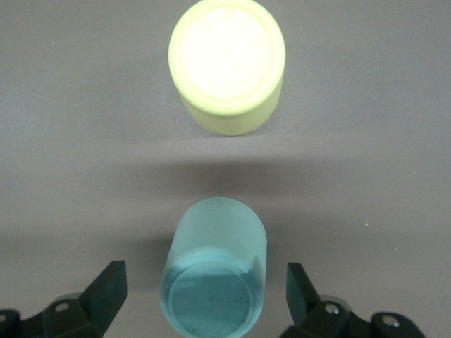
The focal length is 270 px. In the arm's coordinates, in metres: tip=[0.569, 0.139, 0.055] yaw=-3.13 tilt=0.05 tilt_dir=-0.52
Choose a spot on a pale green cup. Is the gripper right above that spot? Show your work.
Pale green cup: pixel (215, 274)
Where the gripper would land: (209, 269)
Offset right in the picture ≈ 0.005 m
Offset up in the picture ≈ 0.008 m
Picture right, in the arm's axes = (cos(yaw), sin(yaw)) = (cos(-3.13), sin(-3.13)) = (-1.000, -0.012)
Picture up, in the arm's axes = (-sin(yaw), cos(yaw)) = (0.012, -1.000)
Move = offset right · picture right + offset up · picture up = 0.005 · (-1.000, -0.012) + 0.008 · (0.012, -1.000) = (-0.005, -0.008) m
Goal = tip + move = (0.569, 0.139) + (-0.005, -0.008) = (0.564, 0.131) m
Length of the move = √((-0.005)² + (-0.008)²) = 0.009 m
Lined up (within 0.02 m)? 0.009 < 0.02, so yes
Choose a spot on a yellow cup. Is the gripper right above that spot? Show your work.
Yellow cup: pixel (227, 65)
Where the gripper would land: (209, 269)
Offset right in the picture ≈ 0.013 m
Offset up in the picture ≈ 0.111 m
Picture right, in the arm's axes = (cos(yaw), sin(yaw)) = (cos(-3.13), sin(-3.13)) = (-1.000, -0.012)
Picture up, in the arm's axes = (-sin(yaw), cos(yaw)) = (0.012, -1.000)
Move = offset right · picture right + offset up · picture up = 0.013 · (-1.000, -0.012) + 0.111 · (0.012, -1.000) = (-0.012, -0.111) m
Goal = tip + move = (0.569, 0.139) + (-0.012, -0.111) = (0.557, 0.028) m
Length of the move = √((-0.012)² + (-0.111)²) = 0.112 m
Lined up (within 0.02 m)? 0.112 ≥ 0.02, so no
